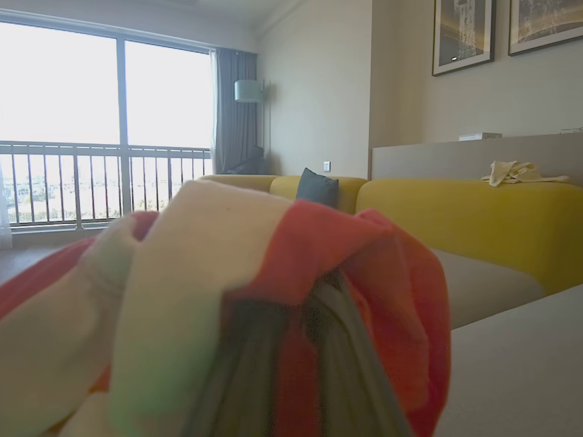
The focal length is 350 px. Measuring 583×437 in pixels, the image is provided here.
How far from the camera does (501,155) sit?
1.48 m

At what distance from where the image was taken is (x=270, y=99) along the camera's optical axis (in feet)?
11.12

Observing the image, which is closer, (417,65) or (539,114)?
(539,114)

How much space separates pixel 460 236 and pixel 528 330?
78.4 centimetres

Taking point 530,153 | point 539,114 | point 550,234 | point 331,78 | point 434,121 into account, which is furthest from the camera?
point 331,78

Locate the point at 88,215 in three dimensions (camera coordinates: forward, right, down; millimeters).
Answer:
(3171, -1822, -28)

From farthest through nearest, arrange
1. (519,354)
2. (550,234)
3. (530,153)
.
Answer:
(530,153), (550,234), (519,354)

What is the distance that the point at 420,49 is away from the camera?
7.149 feet

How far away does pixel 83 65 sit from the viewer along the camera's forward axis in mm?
3026

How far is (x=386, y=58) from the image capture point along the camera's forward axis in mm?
2268

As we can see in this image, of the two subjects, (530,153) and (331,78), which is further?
(331,78)

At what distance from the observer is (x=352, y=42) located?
7.736ft

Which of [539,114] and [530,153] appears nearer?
[530,153]

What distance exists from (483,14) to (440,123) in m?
0.64

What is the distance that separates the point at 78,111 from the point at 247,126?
1514 millimetres

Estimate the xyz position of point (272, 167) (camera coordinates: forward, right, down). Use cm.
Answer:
(340.9, -19.0, -50.3)

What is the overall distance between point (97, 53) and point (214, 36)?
3.477ft

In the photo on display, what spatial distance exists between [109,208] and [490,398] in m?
3.40

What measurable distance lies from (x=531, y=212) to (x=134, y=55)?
3.43m

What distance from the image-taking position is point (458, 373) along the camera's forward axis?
0.57 m

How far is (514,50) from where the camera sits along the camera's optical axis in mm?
1670

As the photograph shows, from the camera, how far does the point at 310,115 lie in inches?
111.07

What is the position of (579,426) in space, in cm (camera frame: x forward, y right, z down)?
(42.9, 37.1, 26.9)
